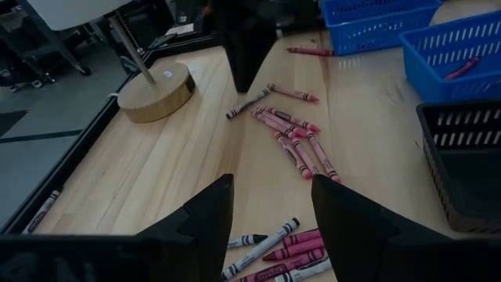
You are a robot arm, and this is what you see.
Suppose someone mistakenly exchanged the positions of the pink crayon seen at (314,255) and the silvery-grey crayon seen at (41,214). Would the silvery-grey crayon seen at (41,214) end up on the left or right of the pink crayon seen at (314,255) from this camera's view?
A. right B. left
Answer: A. right
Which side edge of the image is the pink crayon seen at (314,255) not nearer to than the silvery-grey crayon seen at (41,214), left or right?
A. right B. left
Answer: B. left
